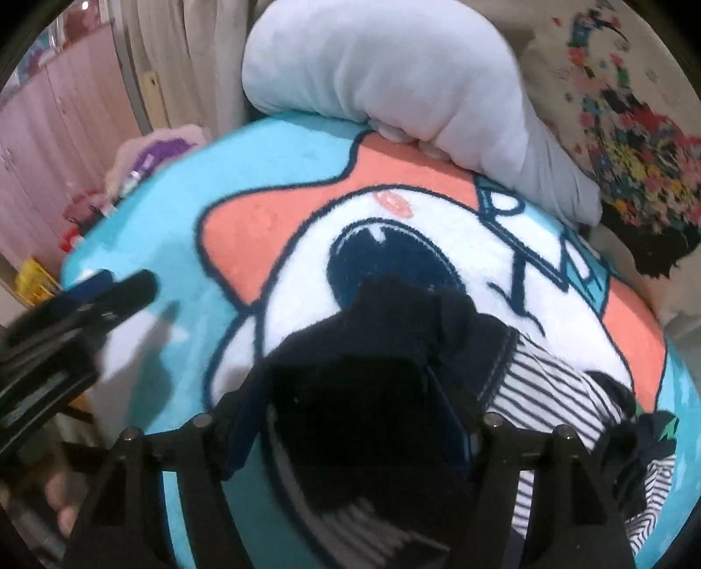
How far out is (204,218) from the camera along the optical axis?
186mm

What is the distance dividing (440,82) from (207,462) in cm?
25.9

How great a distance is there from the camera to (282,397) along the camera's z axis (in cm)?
11.0

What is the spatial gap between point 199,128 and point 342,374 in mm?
996

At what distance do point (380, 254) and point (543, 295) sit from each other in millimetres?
128

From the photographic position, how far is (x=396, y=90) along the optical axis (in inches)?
7.08

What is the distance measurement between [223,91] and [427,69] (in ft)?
1.022

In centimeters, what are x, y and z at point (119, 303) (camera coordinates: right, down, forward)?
(-10.6, 0.4, 9.2)

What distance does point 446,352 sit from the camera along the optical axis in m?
0.108

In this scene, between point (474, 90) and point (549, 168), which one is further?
point (549, 168)

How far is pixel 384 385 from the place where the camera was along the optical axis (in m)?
0.104

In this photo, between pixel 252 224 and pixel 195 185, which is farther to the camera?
pixel 195 185

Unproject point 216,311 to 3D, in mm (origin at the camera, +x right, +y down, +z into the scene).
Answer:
(-79, 11, 148)

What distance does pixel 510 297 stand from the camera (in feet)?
0.533

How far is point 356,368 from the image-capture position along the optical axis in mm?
106

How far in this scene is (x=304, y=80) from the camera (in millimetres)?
215

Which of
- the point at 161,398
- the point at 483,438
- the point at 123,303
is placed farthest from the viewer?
the point at 161,398
